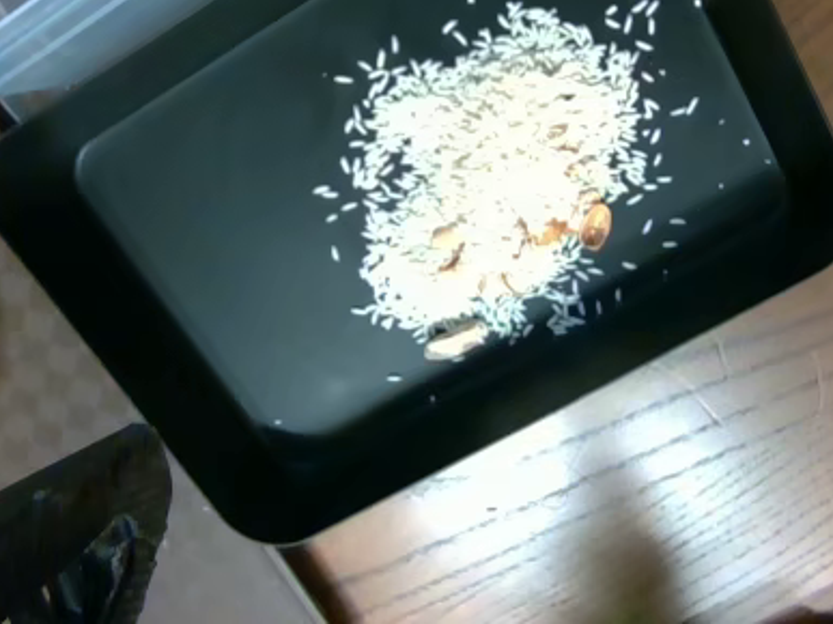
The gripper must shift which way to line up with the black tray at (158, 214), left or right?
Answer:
Left, no doubt.
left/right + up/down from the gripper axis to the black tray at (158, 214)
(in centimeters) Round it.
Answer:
Shift 14 centimeters to the left and 4 centimeters down.
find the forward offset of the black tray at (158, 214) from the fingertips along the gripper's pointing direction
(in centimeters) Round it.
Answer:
Around 19 centimeters to go.
